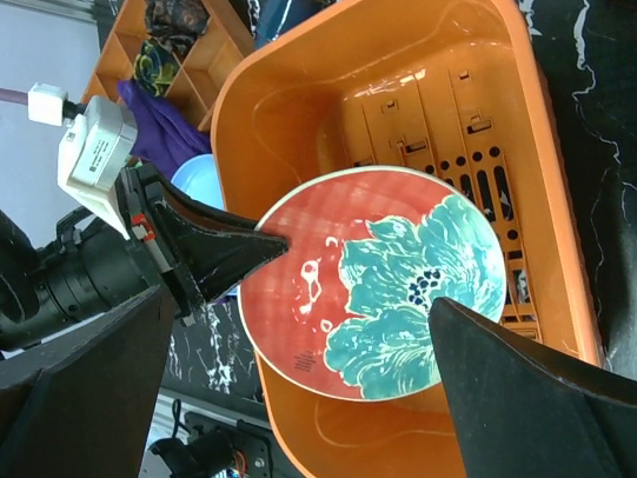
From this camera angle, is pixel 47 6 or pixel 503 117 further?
pixel 47 6

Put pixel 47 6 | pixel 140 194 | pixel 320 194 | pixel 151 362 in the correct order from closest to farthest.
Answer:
pixel 151 362 → pixel 140 194 → pixel 320 194 → pixel 47 6

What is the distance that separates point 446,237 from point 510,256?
99 mm

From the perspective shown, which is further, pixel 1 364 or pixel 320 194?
pixel 320 194

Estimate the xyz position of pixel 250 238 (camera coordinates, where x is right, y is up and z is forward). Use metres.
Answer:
(-0.050, 0.000, 0.337)

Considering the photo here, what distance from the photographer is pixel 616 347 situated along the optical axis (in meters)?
0.402

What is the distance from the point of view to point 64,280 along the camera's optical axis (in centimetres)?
28.5

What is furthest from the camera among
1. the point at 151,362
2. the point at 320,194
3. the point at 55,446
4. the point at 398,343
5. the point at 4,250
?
the point at 398,343

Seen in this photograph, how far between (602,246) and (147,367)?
15.74 inches

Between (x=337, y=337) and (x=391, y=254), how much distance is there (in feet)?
0.296

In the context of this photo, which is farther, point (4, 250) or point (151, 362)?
point (4, 250)

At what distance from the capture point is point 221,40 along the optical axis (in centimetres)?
61.9

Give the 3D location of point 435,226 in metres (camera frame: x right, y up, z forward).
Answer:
(0.090, 0.010, 0.362)

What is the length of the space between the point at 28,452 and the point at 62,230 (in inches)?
10.54

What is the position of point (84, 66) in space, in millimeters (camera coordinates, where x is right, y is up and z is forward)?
(-447, 329, 859)

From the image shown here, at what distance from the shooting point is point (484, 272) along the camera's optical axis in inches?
14.48

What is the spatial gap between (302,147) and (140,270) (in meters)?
0.269

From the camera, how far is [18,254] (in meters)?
0.259

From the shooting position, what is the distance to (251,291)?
1.237 feet

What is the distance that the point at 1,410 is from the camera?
6.4cm

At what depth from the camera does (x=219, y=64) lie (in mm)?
638

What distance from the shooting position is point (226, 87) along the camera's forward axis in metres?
0.407

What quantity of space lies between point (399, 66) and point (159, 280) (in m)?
0.300
